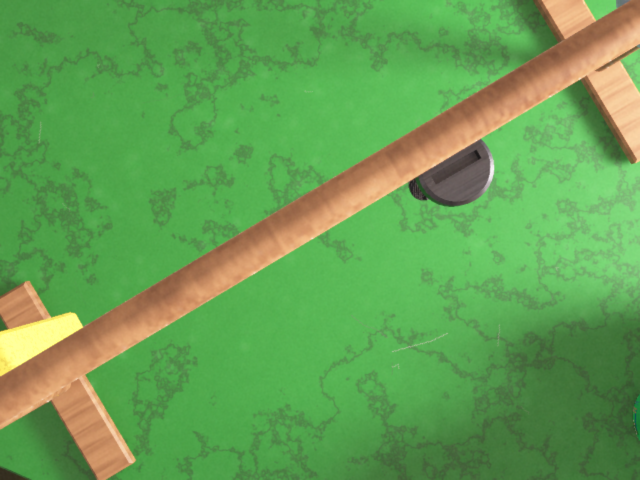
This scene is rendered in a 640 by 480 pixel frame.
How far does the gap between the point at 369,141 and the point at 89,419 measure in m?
0.30

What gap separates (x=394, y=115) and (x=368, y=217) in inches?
3.20

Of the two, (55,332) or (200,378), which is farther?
(200,378)

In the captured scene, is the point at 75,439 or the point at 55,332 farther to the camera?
the point at 75,439

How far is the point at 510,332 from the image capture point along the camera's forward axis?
0.61 meters

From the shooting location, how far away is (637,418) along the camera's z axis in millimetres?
597

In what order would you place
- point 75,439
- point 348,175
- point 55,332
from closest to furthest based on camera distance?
point 348,175
point 55,332
point 75,439

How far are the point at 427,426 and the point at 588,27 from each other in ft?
1.31

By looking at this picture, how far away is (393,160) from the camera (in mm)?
271

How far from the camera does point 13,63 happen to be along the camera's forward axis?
613 millimetres

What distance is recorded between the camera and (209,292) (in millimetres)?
273

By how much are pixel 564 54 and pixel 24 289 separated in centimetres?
46.1

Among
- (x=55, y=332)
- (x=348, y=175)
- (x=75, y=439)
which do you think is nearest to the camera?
(x=348, y=175)

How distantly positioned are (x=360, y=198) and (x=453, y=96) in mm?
365

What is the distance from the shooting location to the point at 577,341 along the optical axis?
0.61 meters

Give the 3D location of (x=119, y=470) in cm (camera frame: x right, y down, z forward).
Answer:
(-15.2, 17.4, 60.1)

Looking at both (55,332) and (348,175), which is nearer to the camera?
(348,175)

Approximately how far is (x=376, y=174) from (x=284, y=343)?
1.178ft

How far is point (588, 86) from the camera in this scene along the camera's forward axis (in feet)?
1.98

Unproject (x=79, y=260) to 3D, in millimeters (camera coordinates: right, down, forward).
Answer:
(-185, 16, 612)

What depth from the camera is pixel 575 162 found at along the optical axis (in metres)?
0.61

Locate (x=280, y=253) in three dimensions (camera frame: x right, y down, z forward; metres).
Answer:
(-0.014, 0.005, 0.274)

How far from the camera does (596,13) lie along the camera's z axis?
0.61 m
